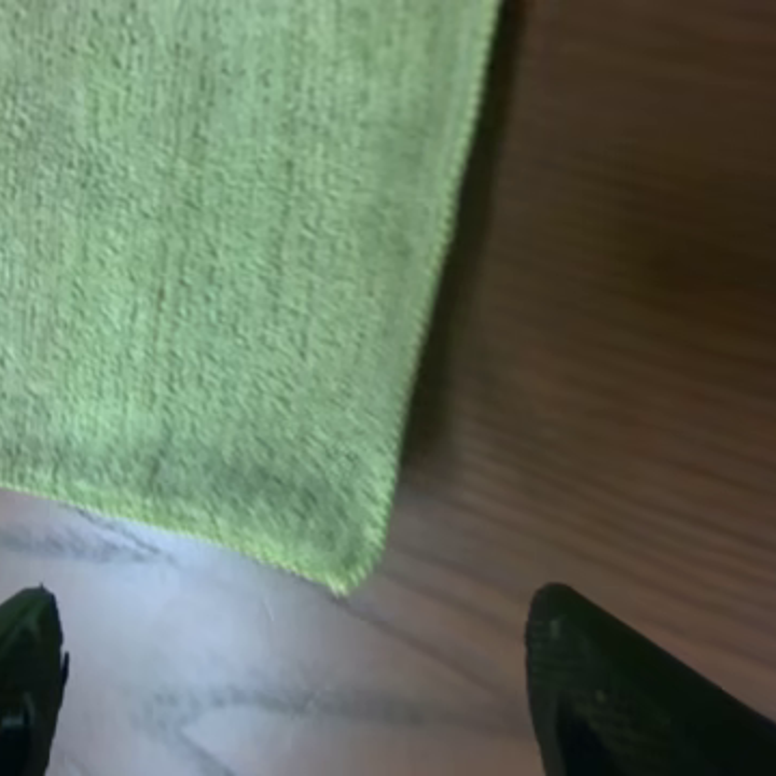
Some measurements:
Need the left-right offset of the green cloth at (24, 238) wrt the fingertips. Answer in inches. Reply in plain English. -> The left-right offset of the green cloth at (24, 238) with respect to the end effector is 2.7 inches left.
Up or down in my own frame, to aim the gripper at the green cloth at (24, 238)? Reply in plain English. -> For pointing at the green cloth at (24, 238), the required vertical shift in gripper coordinates is up.
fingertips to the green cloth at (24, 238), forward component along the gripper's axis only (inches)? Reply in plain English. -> Moving straight along its axis, the tool tip reaches the level of the green cloth at (24, 238) after 4.4 inches.
